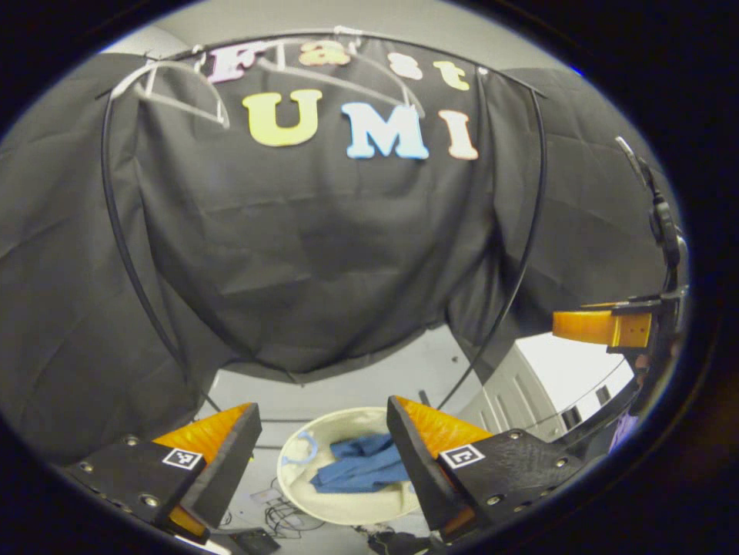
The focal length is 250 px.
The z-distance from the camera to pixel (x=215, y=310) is 91 centimeters.
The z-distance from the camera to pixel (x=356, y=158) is 90 centimeters.
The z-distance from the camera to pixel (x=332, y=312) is 110 centimeters.
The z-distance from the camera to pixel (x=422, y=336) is 151 centimeters.
